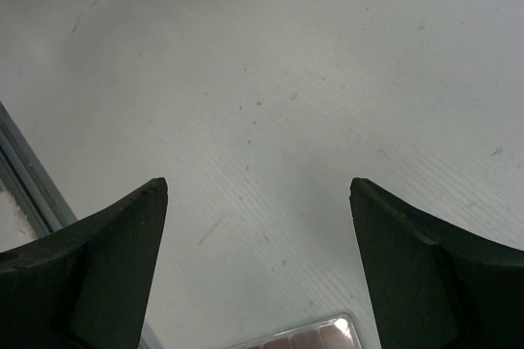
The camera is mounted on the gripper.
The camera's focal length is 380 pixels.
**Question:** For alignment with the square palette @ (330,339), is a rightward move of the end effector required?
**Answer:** yep

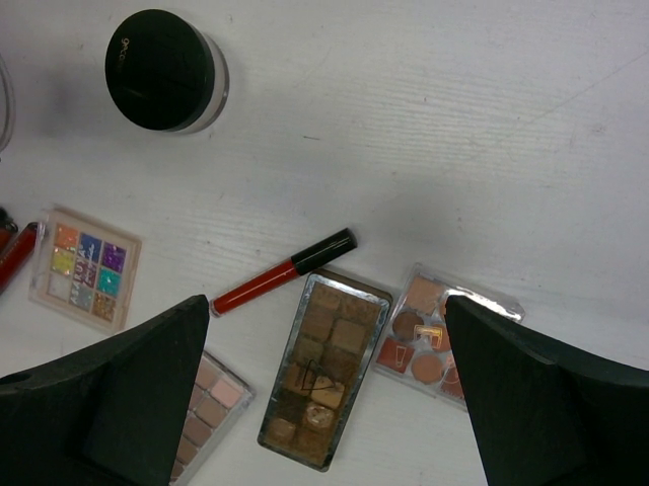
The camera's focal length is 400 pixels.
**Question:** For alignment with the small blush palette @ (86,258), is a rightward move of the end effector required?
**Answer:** nope

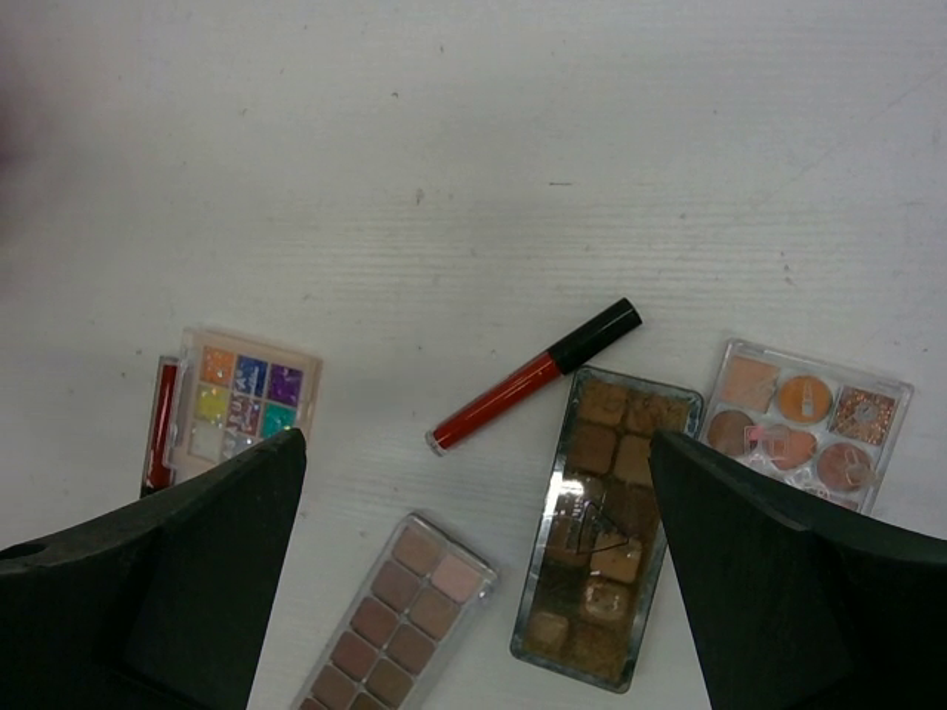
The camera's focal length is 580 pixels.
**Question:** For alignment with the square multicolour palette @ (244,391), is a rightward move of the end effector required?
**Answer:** nope

